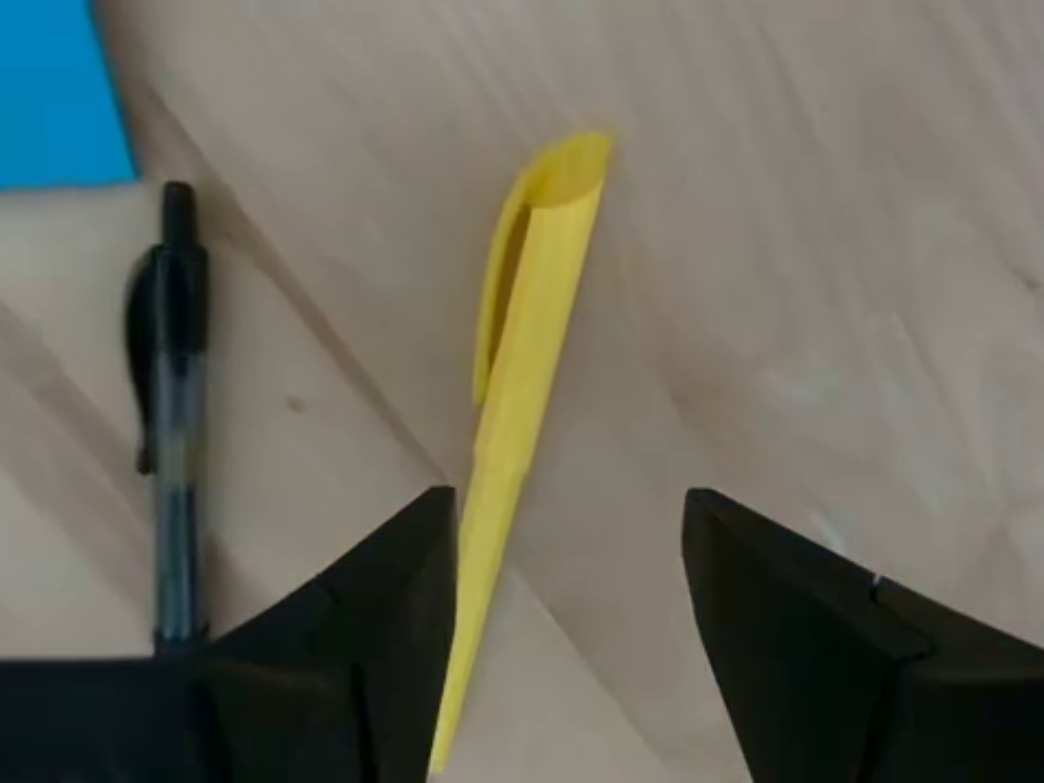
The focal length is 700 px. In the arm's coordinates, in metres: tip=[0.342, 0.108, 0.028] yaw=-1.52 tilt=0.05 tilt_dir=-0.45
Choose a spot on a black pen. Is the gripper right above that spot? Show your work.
Black pen: pixel (166, 436)
Going straight down, the gripper lands at: (547, 432)
Gap right in the picture ≈ -0.075 m
Gap up in the picture ≈ 0.002 m
Picture right, in the arm's axes = (cos(yaw), sin(yaw)) = (cos(-1.52), sin(-1.52)) = (0.051, -0.999)
Picture up, in the arm's axes = (-sin(yaw), cos(yaw)) = (0.999, 0.051)
Move = gap right × picture right + gap up × picture up = -0.075 × (0.051, -0.999) + 0.002 × (0.999, 0.051) = (-0.002, 0.075) m
New position = tip + move = (0.342, 0.108) + (-0.002, 0.075) = (0.340, 0.183) m
Distance to move = √((-0.002)² + 0.075²) = 0.075 m
Lined up (within 0.02 m)? 0.075 ≥ 0.02, so no
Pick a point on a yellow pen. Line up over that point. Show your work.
Yellow pen: pixel (529, 370)
Going straight down, the gripper lands at: (547, 432)
Gap right in the picture ≈ -0.004 m
Gap up in the picture ≈ 0.014 m
Picture right, in the arm's axes = (cos(yaw), sin(yaw)) = (cos(-1.52), sin(-1.52)) = (0.051, -0.999)
Picture up, in the arm's axes = (-sin(yaw), cos(yaw)) = (0.999, 0.051)
Move = gap right × picture right + gap up × picture up = -0.004 × (0.051, -0.999) + 0.014 × (0.999, 0.051) = (0.014, 0.005) m
New position = tip + move = (0.342, 0.108) + (0.014, 0.005) = (0.356, 0.113) m
Distance to move = √(0.014² + 0.005²) = 0.015 m
Lined up to begin with (within 0.02 m)? 0.015 < 0.02, so yes
